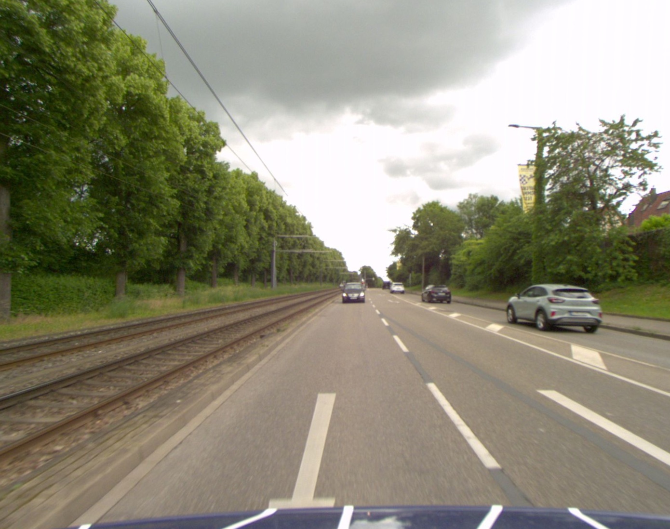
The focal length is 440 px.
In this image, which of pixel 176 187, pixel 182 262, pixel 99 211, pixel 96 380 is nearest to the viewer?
pixel 96 380

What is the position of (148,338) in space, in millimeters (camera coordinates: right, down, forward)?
(-6036, 2422, 14398)

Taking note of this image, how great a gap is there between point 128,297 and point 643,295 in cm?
2468

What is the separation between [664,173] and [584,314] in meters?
14.2

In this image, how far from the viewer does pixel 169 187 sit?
29448mm

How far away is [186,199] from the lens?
30.0 meters

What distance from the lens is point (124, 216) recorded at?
78.4ft

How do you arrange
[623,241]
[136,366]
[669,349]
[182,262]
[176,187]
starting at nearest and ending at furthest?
[136,366], [669,349], [623,241], [176,187], [182,262]

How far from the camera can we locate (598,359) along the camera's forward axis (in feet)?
30.2

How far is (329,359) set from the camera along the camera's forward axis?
375 inches

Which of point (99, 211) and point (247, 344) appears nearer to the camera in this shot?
point (247, 344)

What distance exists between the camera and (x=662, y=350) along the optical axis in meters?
10.9

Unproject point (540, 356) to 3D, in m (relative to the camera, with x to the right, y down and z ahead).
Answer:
(4.56, 2.04, 9.46)

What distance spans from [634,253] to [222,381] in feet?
70.2

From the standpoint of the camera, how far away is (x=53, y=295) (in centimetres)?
1873

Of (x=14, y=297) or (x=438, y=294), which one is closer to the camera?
(x=14, y=297)

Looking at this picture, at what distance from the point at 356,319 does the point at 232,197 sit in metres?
23.5

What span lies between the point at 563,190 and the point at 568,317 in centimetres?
1418

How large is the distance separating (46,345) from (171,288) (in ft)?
67.3

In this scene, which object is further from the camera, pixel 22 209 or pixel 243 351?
pixel 22 209

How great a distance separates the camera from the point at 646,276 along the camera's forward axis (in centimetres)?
2224

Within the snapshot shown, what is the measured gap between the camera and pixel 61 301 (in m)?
19.3

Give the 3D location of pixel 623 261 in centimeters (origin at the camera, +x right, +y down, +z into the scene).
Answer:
(1398, -13, 2076)
